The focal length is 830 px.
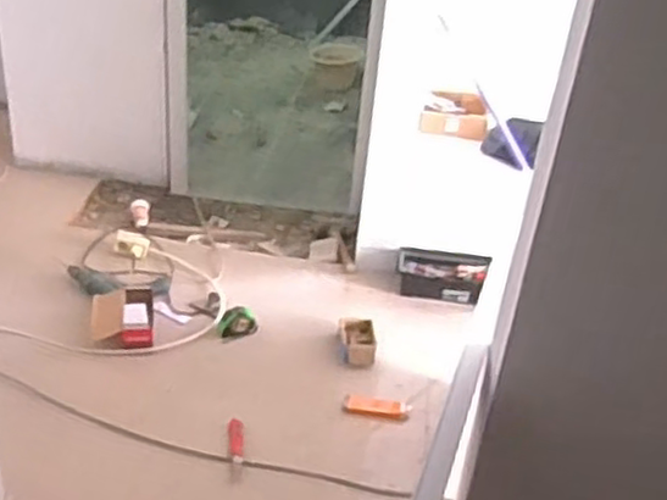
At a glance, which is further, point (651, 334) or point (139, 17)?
point (139, 17)

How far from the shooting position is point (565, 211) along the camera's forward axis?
0.98 meters

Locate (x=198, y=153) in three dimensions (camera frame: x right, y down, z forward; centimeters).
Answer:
(-41.9, -29.9, 250.6)

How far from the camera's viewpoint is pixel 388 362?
6.201 ft

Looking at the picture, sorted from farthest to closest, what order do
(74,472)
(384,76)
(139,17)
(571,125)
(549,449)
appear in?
1. (139,17)
2. (384,76)
3. (74,472)
4. (549,449)
5. (571,125)

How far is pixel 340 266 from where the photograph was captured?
211.3 centimetres

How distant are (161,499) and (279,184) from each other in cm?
114.2

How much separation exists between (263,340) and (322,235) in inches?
17.38

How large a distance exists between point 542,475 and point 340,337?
0.79m

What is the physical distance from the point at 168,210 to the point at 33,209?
37.5 cm

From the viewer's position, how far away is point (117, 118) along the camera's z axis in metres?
2.21

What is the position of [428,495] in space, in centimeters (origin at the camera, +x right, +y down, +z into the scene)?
(10.0, 27.8, 98.5)

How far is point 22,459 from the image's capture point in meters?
1.50

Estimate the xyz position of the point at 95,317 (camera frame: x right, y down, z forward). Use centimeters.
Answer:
(-53.2, 15.2, 178.6)

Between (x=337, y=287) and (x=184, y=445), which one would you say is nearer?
(x=184, y=445)

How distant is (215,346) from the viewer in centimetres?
181.6

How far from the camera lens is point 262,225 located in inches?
89.19

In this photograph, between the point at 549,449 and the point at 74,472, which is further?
the point at 74,472

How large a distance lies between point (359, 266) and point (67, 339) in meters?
0.74

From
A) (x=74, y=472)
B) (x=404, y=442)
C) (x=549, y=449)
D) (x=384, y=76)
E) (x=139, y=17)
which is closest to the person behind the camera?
(x=549, y=449)

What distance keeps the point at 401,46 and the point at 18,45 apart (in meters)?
1.02

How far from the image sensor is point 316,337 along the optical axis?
6.101 feet

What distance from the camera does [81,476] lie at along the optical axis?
152.0cm
